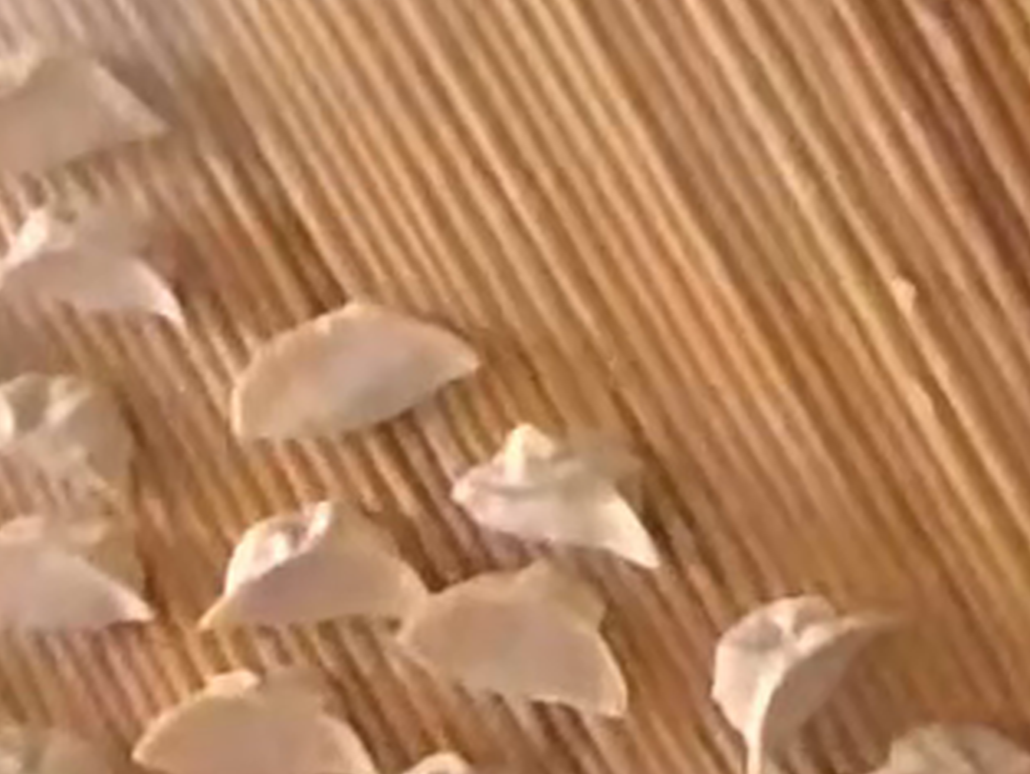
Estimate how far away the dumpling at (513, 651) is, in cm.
54.3
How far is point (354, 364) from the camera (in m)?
0.544
